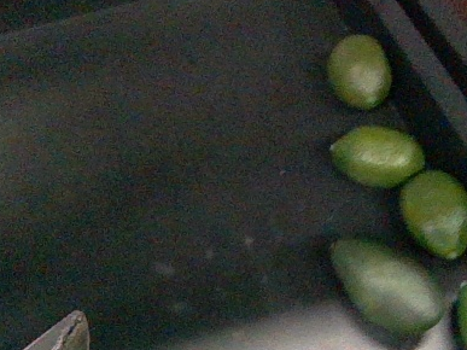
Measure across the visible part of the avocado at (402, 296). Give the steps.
Physical size ~ 9.4 cm
Opposite edges: (331, 261), (442, 316)
Size in the image = sqrt((442 - 331)**2 + (316 - 261)**2) = 124 px
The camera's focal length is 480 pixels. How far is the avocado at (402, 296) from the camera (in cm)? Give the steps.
Distance from the camera = focal length * physical size / size in the image = 480 * 9.4 / 124 = 36.4 cm
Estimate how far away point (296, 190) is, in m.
0.480
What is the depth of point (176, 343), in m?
0.407
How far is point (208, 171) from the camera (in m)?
0.510
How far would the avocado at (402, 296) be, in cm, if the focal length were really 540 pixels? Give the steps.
Distance from the camera = focal length * physical size / size in the image = 540 * 9.4 / 124 = 40.9 cm
